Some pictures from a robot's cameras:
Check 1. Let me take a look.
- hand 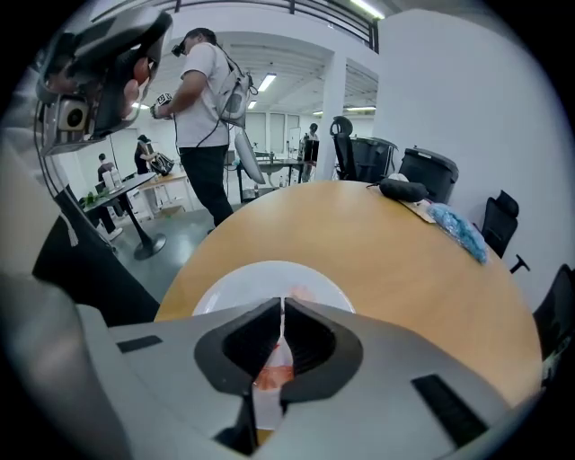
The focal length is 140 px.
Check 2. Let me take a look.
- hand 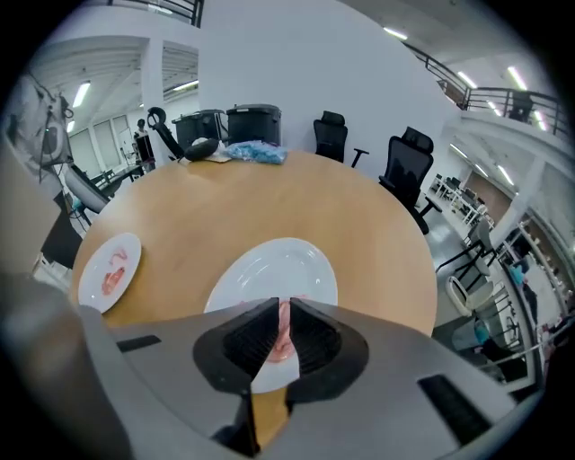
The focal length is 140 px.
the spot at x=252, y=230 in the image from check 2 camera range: 217 millimetres.
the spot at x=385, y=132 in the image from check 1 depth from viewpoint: 1516 millimetres.
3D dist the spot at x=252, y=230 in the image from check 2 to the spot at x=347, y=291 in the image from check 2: 166 millimetres.
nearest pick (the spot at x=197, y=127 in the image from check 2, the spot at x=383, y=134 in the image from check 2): The spot at x=197, y=127 in the image from check 2.
